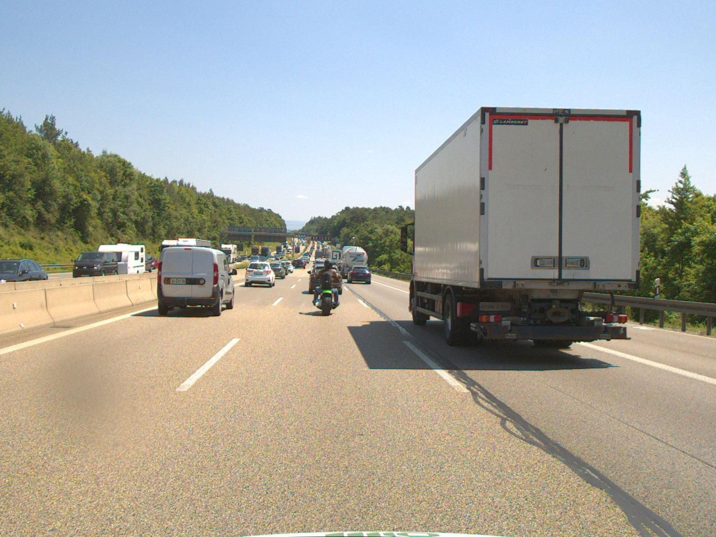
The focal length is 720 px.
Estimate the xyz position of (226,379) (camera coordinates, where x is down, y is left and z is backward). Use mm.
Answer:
(1384, 1721, -9409)

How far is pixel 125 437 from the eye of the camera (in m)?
6.27

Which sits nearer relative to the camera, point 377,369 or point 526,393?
point 526,393

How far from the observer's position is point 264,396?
8.28m

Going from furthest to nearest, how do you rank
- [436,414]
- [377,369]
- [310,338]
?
[310,338] > [377,369] > [436,414]

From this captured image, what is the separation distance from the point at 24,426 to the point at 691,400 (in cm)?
717

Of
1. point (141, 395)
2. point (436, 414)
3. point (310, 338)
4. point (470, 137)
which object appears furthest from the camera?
point (310, 338)

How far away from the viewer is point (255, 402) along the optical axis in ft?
26.1

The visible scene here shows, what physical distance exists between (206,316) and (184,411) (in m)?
12.8

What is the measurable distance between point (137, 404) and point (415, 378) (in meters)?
3.83

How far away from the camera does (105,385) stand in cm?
884

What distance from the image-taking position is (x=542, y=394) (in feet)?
29.1

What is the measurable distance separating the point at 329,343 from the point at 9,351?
5620 mm

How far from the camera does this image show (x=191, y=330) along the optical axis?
632 inches

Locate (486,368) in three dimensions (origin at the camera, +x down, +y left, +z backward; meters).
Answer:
(1.44, -1.94, -10.94)

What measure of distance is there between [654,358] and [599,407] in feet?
16.4

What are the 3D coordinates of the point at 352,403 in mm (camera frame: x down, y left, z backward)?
(1418, 60, -7987)

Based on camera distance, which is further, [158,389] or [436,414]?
[158,389]

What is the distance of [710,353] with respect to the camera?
13.4m

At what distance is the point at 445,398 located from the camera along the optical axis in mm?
8468

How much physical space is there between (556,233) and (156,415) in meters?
6.61

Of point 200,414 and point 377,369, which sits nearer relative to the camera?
point 200,414

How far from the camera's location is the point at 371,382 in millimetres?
9433
